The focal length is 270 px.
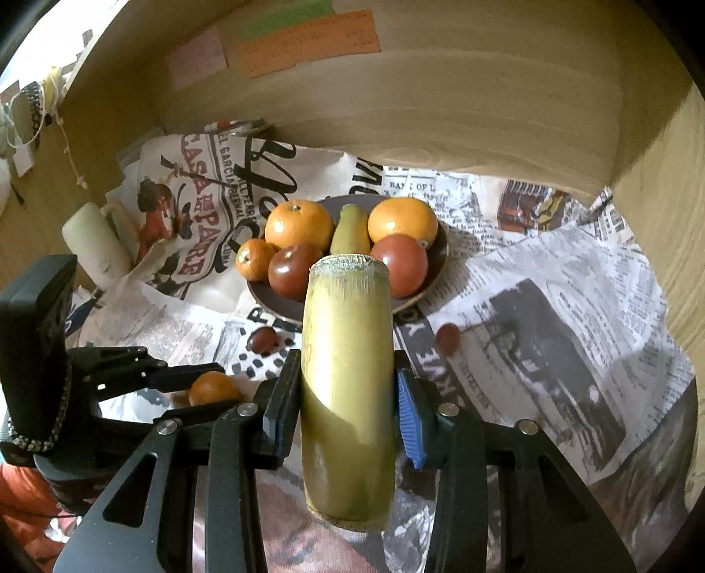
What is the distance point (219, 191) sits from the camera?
1.046 ft

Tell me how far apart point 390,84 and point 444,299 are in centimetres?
26.3

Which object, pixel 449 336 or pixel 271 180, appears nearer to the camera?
pixel 449 336

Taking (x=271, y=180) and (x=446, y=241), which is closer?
(x=446, y=241)

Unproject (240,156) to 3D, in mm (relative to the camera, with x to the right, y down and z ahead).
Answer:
(-131, -169, 292)

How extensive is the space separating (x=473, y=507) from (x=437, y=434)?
2.9cm

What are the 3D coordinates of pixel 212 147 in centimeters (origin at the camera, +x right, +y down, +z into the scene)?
(-16.9, -18.4, 28.1)

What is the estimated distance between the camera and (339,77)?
0.27m

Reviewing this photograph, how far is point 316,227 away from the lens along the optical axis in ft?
0.77

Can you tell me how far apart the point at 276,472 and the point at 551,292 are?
10.13 inches

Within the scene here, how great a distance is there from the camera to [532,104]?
0.657 feet

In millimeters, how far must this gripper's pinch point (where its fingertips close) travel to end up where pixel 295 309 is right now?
93

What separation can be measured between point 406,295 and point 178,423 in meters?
0.17

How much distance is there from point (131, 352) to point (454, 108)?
1.329 feet

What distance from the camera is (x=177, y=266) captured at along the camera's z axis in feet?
1.03

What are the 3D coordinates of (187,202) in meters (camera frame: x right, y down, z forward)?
(-0.239, -0.134, 0.344)

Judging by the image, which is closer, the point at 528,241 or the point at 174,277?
the point at 528,241

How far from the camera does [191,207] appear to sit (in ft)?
1.11

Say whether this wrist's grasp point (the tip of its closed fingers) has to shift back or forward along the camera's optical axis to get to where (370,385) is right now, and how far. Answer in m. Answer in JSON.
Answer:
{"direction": "back", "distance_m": 0.036}

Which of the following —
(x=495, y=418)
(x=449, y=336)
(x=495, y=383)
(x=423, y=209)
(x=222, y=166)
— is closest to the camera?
(x=495, y=418)

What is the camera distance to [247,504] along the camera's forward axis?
45 millimetres

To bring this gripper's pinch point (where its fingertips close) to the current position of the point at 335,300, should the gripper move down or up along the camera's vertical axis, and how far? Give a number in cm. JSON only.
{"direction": "up", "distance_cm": 3.3}

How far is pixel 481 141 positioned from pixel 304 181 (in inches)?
9.31

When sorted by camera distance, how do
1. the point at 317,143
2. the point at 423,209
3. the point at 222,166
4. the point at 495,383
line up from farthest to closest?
the point at 317,143, the point at 222,166, the point at 423,209, the point at 495,383

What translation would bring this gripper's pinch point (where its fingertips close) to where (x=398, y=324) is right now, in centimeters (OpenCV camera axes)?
(3.9, -1.2, 7.2)

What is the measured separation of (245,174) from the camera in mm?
307

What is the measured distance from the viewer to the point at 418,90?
0.824ft
